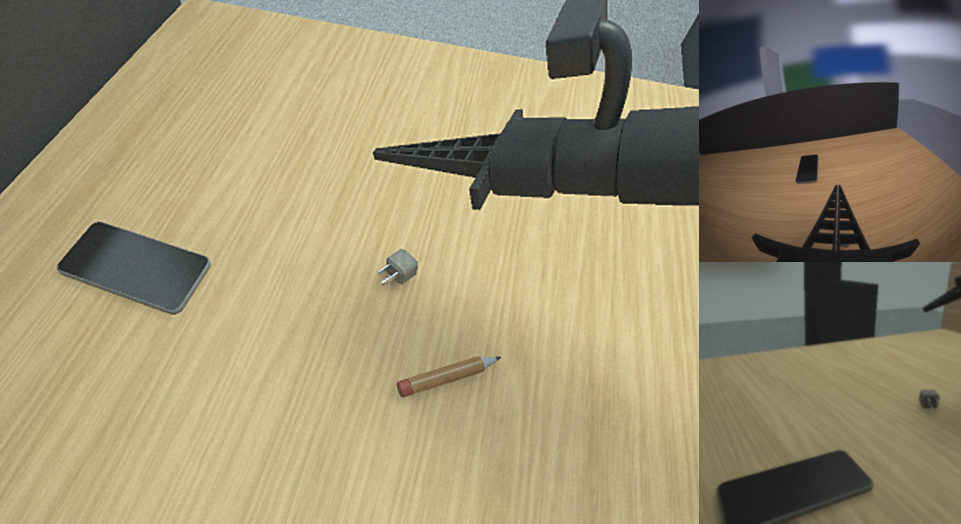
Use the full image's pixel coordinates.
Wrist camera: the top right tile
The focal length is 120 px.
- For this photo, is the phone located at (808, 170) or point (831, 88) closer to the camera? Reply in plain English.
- Between the phone located at (808, 170) and point (831, 88), the one closer to the camera is the phone located at (808, 170).
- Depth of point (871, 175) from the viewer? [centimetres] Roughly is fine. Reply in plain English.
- The camera is separated from point (871, 175) by 35 centimetres.
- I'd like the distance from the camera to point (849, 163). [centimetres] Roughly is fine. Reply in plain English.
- In camera coordinates, point (849, 163) has a depth of 42 centimetres.
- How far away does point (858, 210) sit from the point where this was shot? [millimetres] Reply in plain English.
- The distance from the camera to point (858, 210) is 247 millimetres.
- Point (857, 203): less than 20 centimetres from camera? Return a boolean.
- False
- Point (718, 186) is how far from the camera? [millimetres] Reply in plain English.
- Relative to the camera, point (718, 186) sits at a depth of 315 millimetres.
